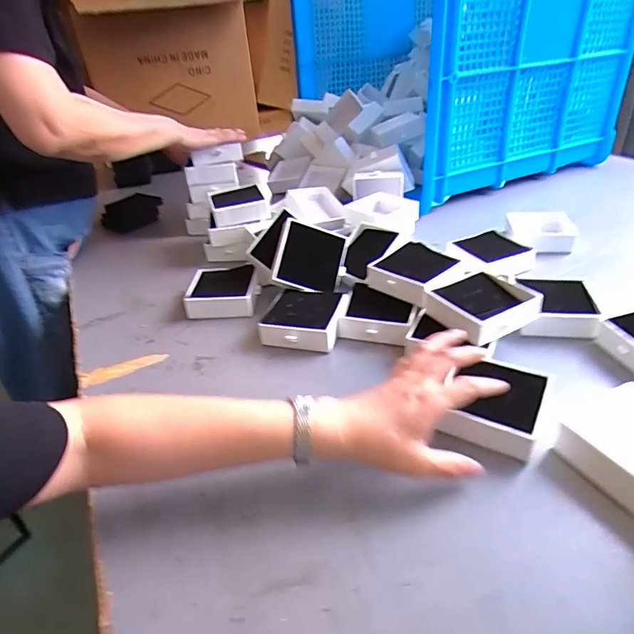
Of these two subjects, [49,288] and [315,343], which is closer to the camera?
[315,343]

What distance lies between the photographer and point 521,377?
0.450 meters

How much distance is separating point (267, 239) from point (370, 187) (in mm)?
305

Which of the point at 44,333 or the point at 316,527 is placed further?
the point at 44,333

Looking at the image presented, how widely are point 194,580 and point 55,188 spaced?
0.689 meters

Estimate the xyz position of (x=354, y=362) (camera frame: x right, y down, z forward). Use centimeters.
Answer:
(4.4, 5.4, 53.6)

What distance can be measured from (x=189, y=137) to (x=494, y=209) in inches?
24.91

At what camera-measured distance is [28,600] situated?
128.1 cm

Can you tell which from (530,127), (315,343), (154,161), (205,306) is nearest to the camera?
(315,343)

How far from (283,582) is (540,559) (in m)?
0.184

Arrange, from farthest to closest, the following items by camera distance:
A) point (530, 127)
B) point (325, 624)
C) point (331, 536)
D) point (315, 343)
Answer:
point (530, 127), point (315, 343), point (331, 536), point (325, 624)

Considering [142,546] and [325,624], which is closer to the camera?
[325,624]

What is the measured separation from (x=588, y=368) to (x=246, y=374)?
0.399 m

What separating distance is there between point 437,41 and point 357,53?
661 millimetres

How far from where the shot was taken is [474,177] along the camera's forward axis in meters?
0.934

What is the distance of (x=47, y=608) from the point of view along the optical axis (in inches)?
50.50

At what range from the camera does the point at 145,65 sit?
6.715 feet

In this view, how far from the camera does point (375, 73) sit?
1.365 metres

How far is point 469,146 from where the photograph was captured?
897 mm

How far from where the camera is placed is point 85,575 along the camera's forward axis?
1339 millimetres

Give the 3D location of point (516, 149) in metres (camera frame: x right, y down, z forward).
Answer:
(0.411, -0.346, 0.949)

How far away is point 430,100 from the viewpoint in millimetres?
807

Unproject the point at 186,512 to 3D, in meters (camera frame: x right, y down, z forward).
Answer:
(-0.109, 0.163, 0.384)
